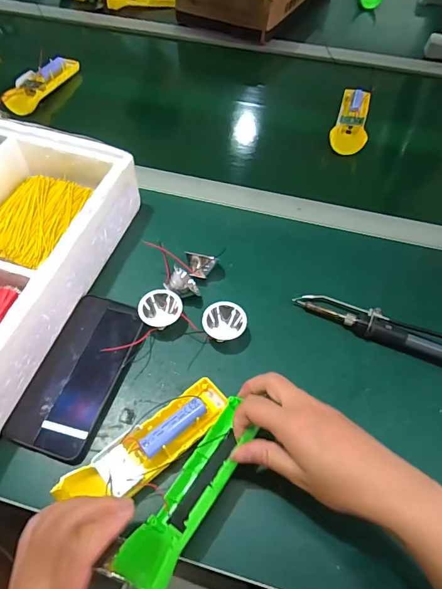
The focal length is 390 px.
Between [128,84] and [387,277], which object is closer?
[387,277]

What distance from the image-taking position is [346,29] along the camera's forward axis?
0.95 m

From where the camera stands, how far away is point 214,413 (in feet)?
1.19

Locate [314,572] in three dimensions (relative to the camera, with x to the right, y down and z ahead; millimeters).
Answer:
(76, 226, 304)

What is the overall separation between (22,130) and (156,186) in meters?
0.17

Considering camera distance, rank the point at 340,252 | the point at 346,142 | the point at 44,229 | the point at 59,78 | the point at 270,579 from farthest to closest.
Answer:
the point at 59,78
the point at 346,142
the point at 340,252
the point at 44,229
the point at 270,579

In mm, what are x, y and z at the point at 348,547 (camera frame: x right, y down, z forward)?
(104, 207, 308)

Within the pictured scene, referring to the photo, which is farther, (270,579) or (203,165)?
(203,165)

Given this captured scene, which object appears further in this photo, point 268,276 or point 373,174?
point 373,174

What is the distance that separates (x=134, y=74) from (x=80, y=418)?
1325 mm

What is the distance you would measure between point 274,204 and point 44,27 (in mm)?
1001

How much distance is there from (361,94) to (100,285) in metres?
0.52

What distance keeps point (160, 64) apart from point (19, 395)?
52.27 inches

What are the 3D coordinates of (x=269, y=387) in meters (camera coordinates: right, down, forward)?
(0.040, 0.078, 0.318)

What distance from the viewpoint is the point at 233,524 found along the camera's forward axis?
12.66 inches

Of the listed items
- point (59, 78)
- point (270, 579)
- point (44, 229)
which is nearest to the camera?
point (270, 579)

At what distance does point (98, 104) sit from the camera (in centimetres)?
135.3

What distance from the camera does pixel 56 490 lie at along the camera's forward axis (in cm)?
30.2

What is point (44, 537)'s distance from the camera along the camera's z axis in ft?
0.84

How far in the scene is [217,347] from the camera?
412 mm

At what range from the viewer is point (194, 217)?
1.688ft

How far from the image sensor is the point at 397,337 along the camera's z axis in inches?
15.78

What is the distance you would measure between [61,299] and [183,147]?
1.34 m
